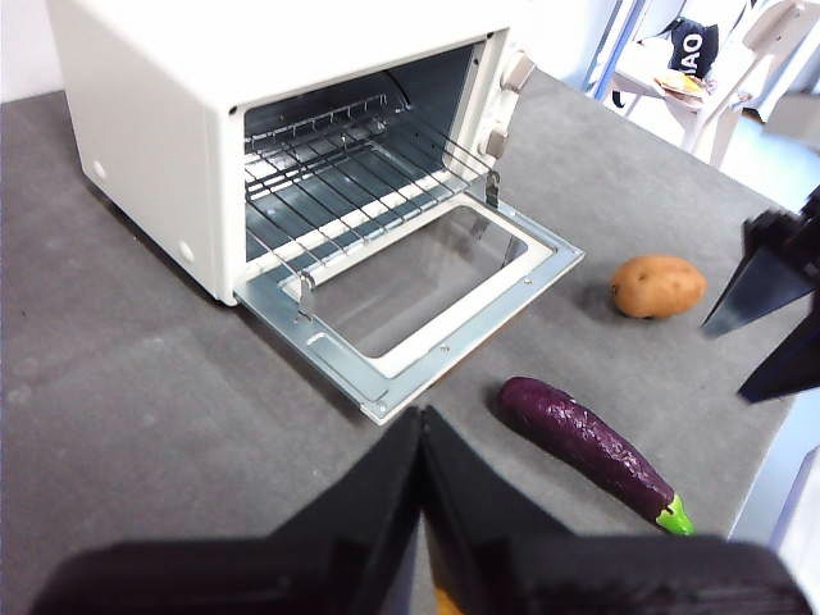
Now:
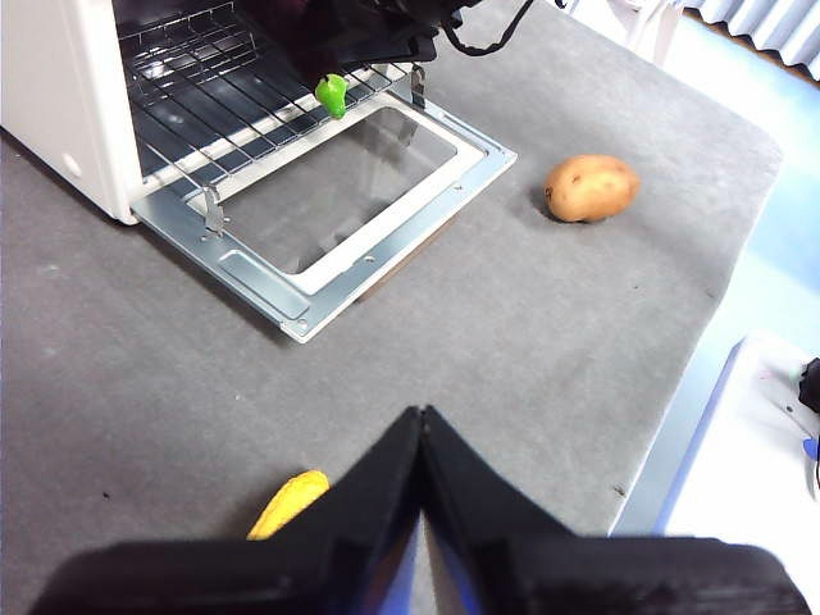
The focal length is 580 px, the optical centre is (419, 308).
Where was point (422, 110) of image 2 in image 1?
[494, 209]
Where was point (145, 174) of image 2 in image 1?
[248, 261]
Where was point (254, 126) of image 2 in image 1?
[344, 220]
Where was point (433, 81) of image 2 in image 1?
[503, 181]
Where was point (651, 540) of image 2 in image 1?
on the gripper
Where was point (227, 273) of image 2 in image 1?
[315, 354]
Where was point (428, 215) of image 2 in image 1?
[500, 307]
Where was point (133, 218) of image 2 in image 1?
[234, 300]
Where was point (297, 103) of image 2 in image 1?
[382, 200]
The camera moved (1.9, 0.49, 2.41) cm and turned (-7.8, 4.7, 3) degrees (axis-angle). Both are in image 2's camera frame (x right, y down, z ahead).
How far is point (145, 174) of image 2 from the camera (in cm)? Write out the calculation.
Match in image 1: (248, 261)
Lens distortion: small
With the camera's turn undone = (248, 261) rotated by (7.8, -4.7, -3) degrees = (186, 188)
Disparity in x = 186 − 145 = 41 px
Pixels from centre = 186 − 419 = -233 px
Depth = (focal length × move right − pixels from centre × move ahead) ÷ disparity = (580 × 1.9 − (-233) × 2.41) ÷ 41 = (1102 − (-561.53)) ÷ 41 = 1663.53 ÷ 41 = 40.6 cm
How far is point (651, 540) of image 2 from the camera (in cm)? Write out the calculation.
Match in image 1: it moves with the camera, so can't triangulate
Depth by eye ≈ 5.7 cm
